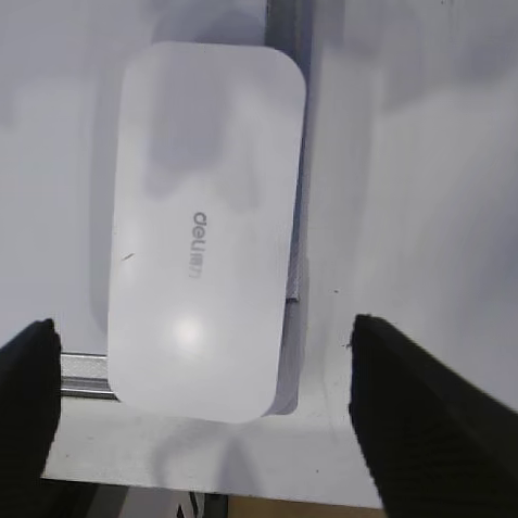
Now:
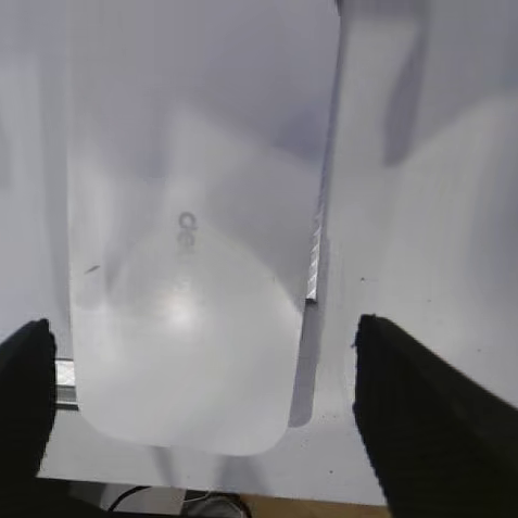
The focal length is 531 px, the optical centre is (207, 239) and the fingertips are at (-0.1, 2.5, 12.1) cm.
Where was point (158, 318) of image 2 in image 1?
[176, 298]
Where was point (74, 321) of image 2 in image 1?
[111, 303]
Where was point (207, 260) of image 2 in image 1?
[215, 252]
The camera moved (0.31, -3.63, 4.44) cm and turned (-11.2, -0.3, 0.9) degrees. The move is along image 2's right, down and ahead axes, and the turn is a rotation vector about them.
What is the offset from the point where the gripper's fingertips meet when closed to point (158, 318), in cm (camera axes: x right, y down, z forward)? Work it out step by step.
In image 1: (176, 298)
Lens distortion: small
Corrected for the turn = (176, 298) rotated by (11.2, 0.3, -0.9) degrees = (179, 194)
Shift in y = 194 - 318 = -124 px
Pixels from centre = 194 - 239 = -45 px
Depth = (focal length * move down - pixels from centre * move ahead) / shift = (531 * (-3.63) - (-45) * 4.44) / (-124) = (-1927.53 - (-199.8)) / (-124) = -1727.73 / (-124) = 13.9 cm
Right of the camera = (x - centre x) * depth / focal length = (158 - 207) * 13.9 / 531 = -1.3 cm
Down from the camera = (y - centre y) * depth / focal length = (318 - 239) * 13.9 / 531 = 2.1 cm
Offset = (right, down, depth) - fingertips = (-1.3, 2.1, 13.9) - (-0.1, 2.5, 12.1) = (-1.2, -0.4, 1.8) cm
Between the fingers? no
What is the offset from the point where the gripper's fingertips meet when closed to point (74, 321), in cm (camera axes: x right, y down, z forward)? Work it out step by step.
In image 1: (111, 303)
Lens distortion: small
Corrected for the turn = (111, 303) rotated by (11.2, 0.3, -0.9) degrees = (115, 200)
Shift in y = 200 - 321 = -121 px
Pixels from centre = 200 - 239 = -39 px
Depth = (focal length * move down - pixels from centre * move ahead) / shift = (531 * (-3.63) - (-39) * 4.44) / (-121) = (-1927.53 - (-173.16)) / (-121) = -1754.37 / (-121) = 14.5 cm
Right of the camera = (x - centre x) * depth / focal length = (74 - 207) * 14.5 / 531 = -3.6 cm
Down from the camera = (y - centre y) * depth / focal length = (321 - 239) * 14.5 / 531 = 2.2 cm
Offset = (right, down, depth) - fingertips = (-3.6, 2.2, 14.5) - (-0.1, 2.5, 12.1) = (-3.5, -0.3, 2.4) cm
Between the fingers? no
